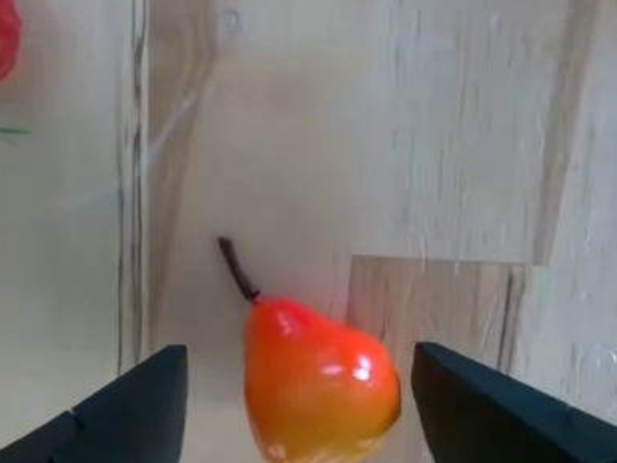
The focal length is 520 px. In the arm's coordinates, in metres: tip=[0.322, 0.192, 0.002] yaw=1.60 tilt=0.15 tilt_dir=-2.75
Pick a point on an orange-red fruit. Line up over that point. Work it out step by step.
Orange-red fruit: at (322, 378)
Spot straight below the gripper: (309, 361)
Gap right in the image ~ 0.002 m
Gap up in the image ~ 0.005 m (measured parallel to the ground, though from here the point appears below the landing spot)
Image right, in the arm's axes = (cos(yaw), sin(yaw)) = (cos(1.60), sin(1.60)) = (-0.029, 1.000)
Image up, in the arm's axes = (-sin(yaw), cos(yaw)) = (-1.000, -0.029)
Move = gap right * image right + gap up * image up = 0.002 * (-0.029, 1.000) + 0.005 * (-1.000, -0.029) = (-0.005, 0.002) m
New position = tip + move = (0.322, 0.192) + (-0.005, 0.002) = (0.317, 0.194) m
Distance to move = sqrt((-0.005)**2 + 0.002**2) = 0.005 m
Lined up already (within 0.02 m)? 0.005 < 0.02, so yes
